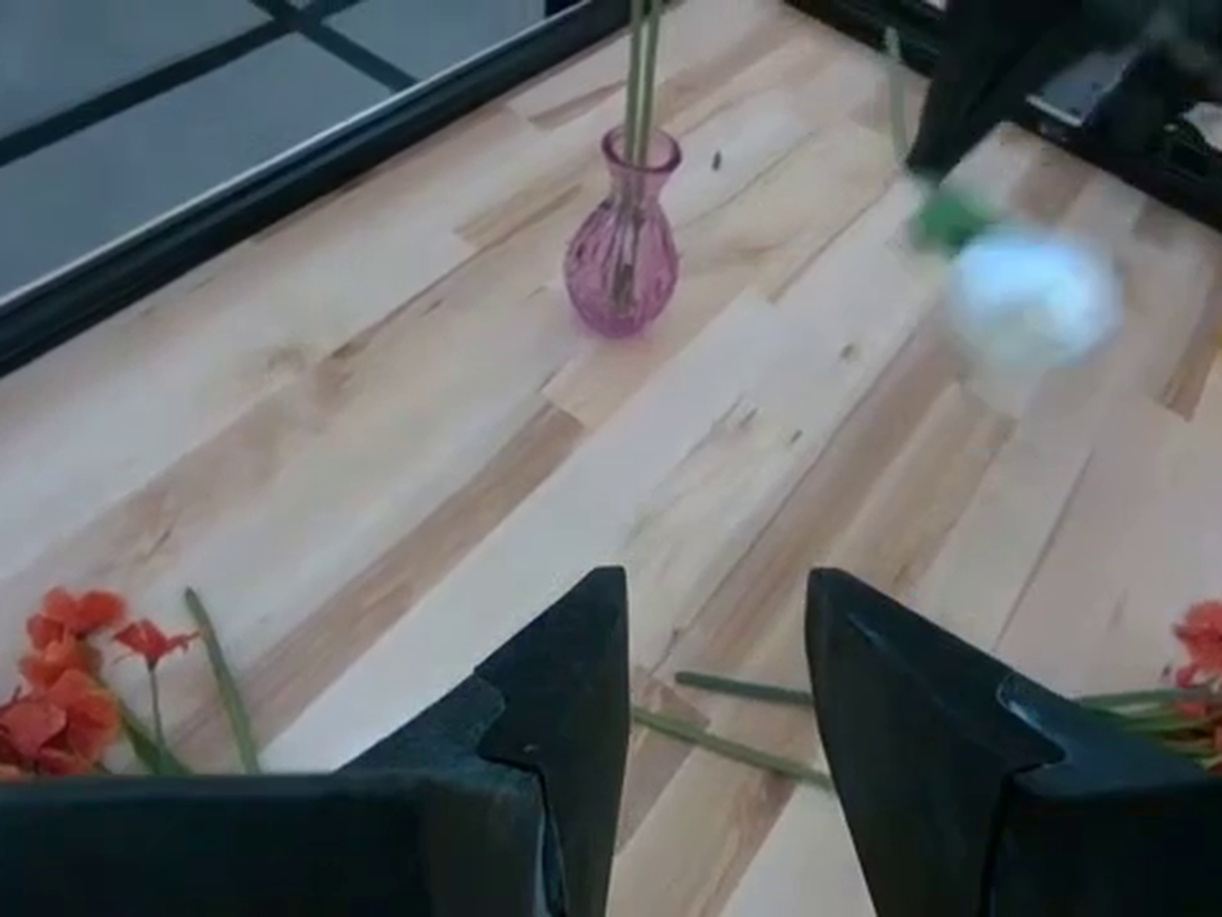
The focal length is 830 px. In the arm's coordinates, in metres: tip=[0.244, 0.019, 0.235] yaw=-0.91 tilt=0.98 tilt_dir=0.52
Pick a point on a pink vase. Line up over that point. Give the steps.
Pink vase: at (619, 243)
Where the gripper would land: (541, 889)
Error right in the image ≈ 0.012 m
Error up in the image ≈ 0.281 m
Image right, in the arm's axes = (cos(yaw), sin(yaw)) = (cos(-0.91), sin(-0.91)) = (0.614, -0.790)
Image up, in the arm's axes = (-sin(yaw), cos(yaw)) = (0.790, 0.614)
Move = error right × image right + error up × image up = 0.012 × (0.614, -0.790) + 0.281 × (0.790, 0.614) = (0.229, 0.163) m
Target = tip + move = (0.244, 0.019) + (0.229, 0.163) = (0.473, 0.182) m
Distance to move = √(0.229² + 0.163²) = 0.281 m
Lined up before the move (within 0.02 m)? 0.281 ≥ 0.02, so no
